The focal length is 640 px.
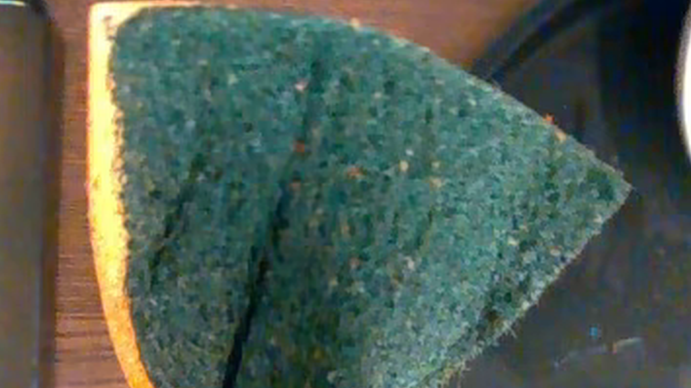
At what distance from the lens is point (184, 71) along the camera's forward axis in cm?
6.9

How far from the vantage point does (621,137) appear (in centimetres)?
27.4

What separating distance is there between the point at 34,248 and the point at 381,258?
218 mm

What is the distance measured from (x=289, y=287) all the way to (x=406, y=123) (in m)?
0.023

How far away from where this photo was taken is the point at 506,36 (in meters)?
0.257

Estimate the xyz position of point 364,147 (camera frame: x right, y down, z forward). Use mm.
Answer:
(2, -5, 71)

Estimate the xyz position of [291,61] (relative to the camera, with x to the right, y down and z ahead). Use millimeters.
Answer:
(-6, -15, 71)

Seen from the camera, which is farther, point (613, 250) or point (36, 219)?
point (613, 250)

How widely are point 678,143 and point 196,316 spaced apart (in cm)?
26.0

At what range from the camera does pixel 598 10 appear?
0.879 ft

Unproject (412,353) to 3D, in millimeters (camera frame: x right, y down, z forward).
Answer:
(8, 18, 74)

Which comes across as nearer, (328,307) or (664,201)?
(328,307)

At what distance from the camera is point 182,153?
0.222ft

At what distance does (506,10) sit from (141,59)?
22.6 cm

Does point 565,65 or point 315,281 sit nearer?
point 315,281

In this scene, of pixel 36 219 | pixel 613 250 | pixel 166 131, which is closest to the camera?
pixel 166 131

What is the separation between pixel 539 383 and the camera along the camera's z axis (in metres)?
0.272

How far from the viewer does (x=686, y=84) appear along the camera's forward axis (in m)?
0.246

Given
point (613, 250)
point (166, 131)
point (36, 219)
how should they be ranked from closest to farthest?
point (166, 131), point (36, 219), point (613, 250)

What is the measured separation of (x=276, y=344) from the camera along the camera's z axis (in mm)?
69

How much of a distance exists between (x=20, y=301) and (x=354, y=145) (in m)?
0.225

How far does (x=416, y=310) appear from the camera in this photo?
73 mm
